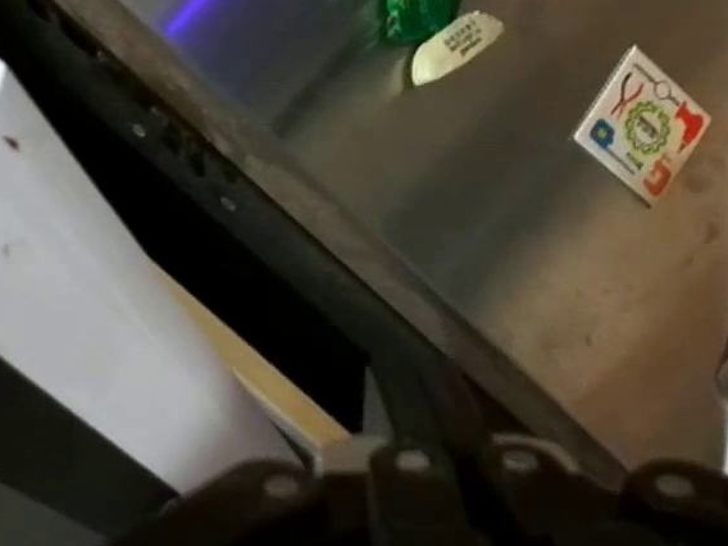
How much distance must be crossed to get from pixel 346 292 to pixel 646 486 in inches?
15.53

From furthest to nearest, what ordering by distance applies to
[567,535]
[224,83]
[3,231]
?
[224,83] > [3,231] > [567,535]

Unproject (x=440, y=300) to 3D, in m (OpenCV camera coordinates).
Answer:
(0.034, 0.013, 0.447)

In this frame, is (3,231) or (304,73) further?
(304,73)

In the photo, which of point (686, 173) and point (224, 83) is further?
point (686, 173)

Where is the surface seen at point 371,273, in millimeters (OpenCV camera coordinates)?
(2, 1, 469)

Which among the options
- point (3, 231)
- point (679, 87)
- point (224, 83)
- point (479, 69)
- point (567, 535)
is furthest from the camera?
point (679, 87)

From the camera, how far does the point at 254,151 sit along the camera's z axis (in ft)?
1.387

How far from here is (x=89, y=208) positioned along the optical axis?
0.187 meters

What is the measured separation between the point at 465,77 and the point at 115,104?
185 millimetres

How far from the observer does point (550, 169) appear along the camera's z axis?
1.527 ft

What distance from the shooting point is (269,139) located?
0.407 m

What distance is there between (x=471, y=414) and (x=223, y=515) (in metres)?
0.049

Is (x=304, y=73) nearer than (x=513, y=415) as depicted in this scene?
Yes

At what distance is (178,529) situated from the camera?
10.7 cm

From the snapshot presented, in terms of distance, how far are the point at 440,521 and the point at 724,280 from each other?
0.434 meters

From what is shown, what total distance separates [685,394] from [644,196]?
0.333 ft

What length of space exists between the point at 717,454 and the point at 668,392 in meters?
0.044

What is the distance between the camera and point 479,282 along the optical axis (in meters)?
0.452

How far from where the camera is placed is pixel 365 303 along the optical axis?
0.515 metres

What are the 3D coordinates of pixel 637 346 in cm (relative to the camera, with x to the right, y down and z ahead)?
(13.3, 3.7, 48.6)

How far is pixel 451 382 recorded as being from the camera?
0.160 metres

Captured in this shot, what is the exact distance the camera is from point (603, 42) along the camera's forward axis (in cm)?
47.4
